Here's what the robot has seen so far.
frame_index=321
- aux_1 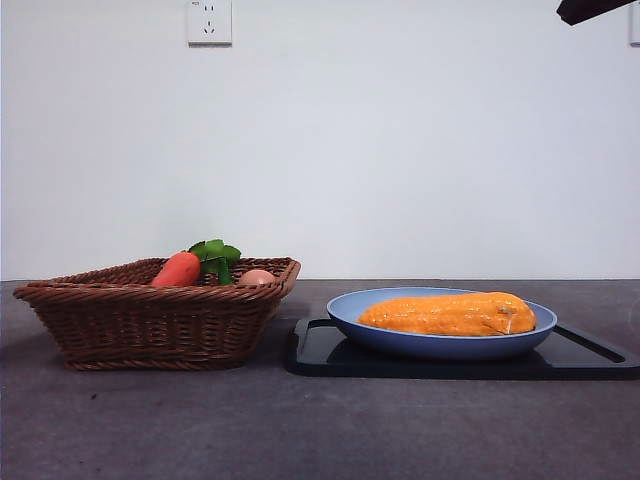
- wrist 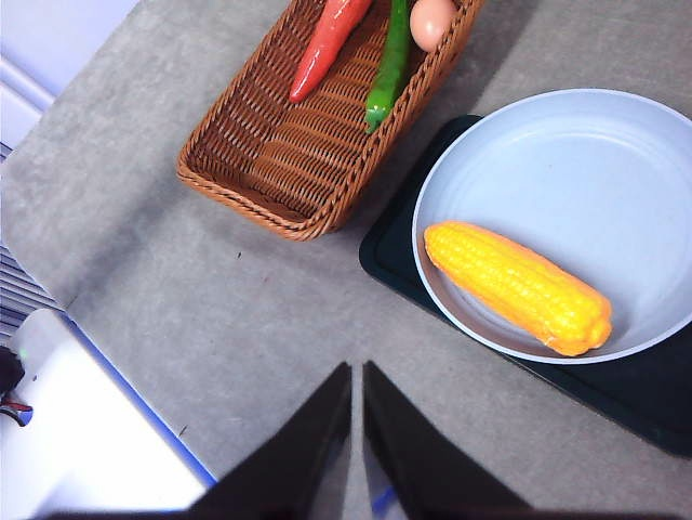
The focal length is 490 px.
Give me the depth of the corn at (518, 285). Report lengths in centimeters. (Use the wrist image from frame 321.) Roughly 29.4 cm.
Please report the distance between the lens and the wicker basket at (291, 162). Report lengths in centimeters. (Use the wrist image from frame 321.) 46.4 cm, roughly.
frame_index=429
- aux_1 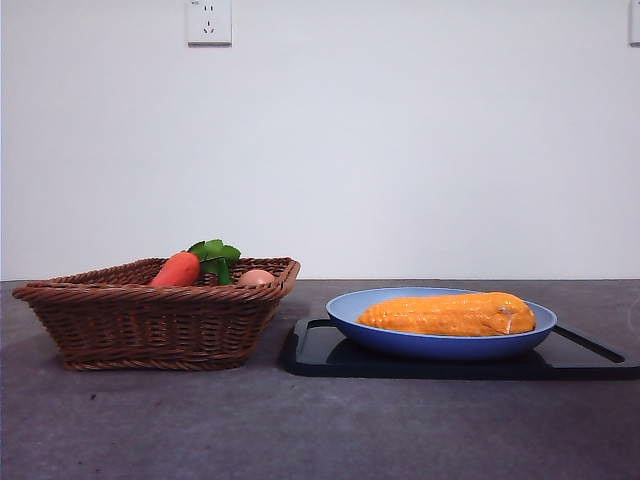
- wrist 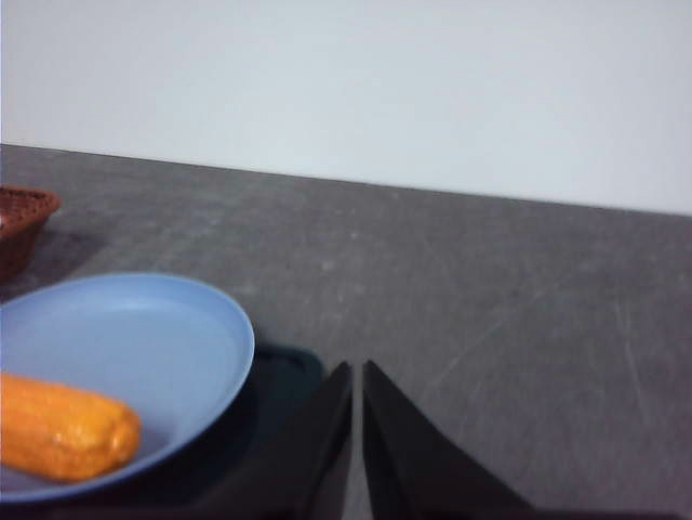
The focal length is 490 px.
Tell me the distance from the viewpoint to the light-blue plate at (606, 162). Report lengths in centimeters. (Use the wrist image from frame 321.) I'd say 34.4 cm.
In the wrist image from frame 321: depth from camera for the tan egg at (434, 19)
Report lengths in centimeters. The camera is 41.4 cm from the tan egg at (434, 19).
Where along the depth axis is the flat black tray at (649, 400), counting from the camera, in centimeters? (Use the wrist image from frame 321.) The flat black tray at (649, 400) sits about 28.0 cm away.
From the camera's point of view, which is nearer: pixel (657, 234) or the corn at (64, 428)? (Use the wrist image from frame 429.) The corn at (64, 428) is nearer.
